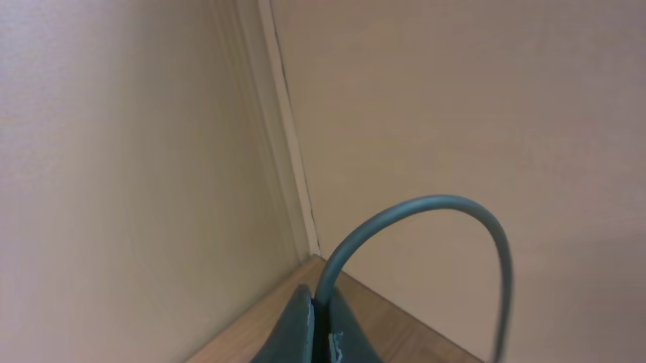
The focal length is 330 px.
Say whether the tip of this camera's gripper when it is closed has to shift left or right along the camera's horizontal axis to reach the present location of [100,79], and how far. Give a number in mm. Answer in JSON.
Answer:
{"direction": "left", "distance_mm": 258}

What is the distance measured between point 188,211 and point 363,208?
276 mm

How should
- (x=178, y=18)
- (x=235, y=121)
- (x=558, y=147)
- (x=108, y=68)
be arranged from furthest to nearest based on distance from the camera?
1. (x=235, y=121)
2. (x=178, y=18)
3. (x=108, y=68)
4. (x=558, y=147)

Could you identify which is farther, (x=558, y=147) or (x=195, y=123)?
(x=195, y=123)

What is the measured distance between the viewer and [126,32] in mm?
387

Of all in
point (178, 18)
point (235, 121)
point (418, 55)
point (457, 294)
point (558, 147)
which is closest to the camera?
point (558, 147)

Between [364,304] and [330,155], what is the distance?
294 millimetres

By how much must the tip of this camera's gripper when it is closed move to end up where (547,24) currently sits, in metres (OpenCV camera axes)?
(0.179, -0.157, 0.159)

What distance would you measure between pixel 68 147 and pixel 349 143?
0.354m

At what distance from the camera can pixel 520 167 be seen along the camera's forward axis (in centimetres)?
31.9

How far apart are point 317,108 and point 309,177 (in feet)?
0.491

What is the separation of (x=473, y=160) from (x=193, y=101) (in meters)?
0.374

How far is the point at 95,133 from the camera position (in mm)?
392

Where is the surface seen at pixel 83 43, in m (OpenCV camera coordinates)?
(-0.264, -0.153, 0.362)

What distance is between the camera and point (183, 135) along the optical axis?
467mm

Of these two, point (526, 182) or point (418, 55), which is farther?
point (418, 55)

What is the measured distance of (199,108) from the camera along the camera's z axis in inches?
18.53

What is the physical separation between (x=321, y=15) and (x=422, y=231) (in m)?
0.319

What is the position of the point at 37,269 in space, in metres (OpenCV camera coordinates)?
(-0.339, 0.107, 0.390)

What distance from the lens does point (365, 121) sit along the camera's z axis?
440 mm

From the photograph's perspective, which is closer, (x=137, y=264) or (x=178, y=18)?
(x=178, y=18)

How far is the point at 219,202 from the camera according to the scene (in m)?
0.541

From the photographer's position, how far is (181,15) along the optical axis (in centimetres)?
42.2

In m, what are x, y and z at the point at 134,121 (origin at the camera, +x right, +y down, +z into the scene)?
(-0.238, -0.077, 0.419)

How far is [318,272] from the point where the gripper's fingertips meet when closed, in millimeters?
622

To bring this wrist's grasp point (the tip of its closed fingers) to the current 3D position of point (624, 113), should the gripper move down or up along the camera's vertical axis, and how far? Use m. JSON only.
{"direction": "up", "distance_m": 0.086}

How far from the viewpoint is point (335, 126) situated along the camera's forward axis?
1.602 feet
